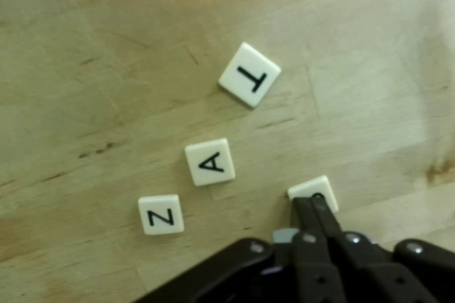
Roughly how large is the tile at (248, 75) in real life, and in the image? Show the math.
Real size: about 1.9 cm
Endpoints: (235, 94), (263, 55)
Size in pixels = sqrt((263 - 235)^2 + (94 - 55)^2) = 48 px
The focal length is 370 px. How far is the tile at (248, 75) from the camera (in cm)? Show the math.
Depth = focal length * real size / size in pixels = 370 * 1.9 / 48 = 14.6 cm
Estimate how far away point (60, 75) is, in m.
0.154
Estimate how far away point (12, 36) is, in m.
0.148
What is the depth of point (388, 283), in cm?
9.5
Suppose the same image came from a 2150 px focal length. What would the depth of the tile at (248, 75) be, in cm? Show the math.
Depth = focal length * real size / size in pixels = 2150 * 1.9 / 48 = 85.1 cm
